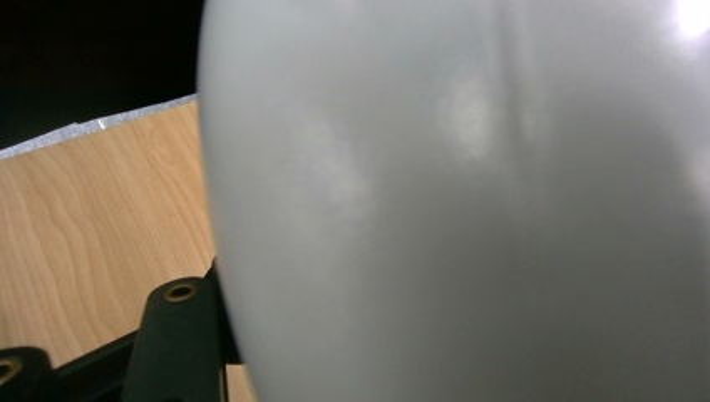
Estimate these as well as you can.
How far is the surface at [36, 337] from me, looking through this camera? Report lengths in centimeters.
Close to 28.9cm.
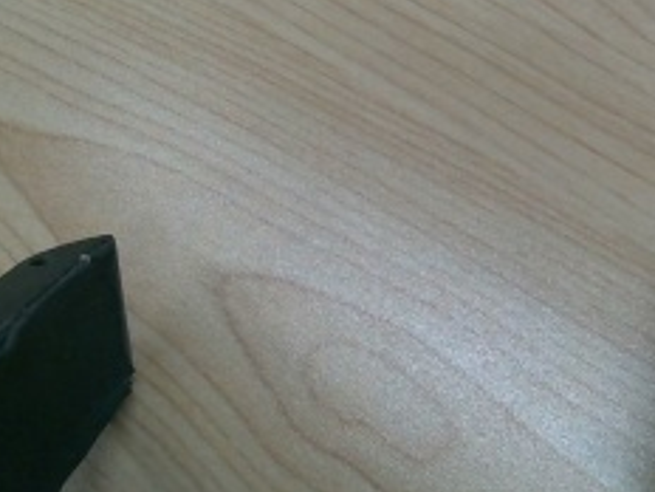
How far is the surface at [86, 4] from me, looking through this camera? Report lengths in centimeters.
Close to 13.4cm.
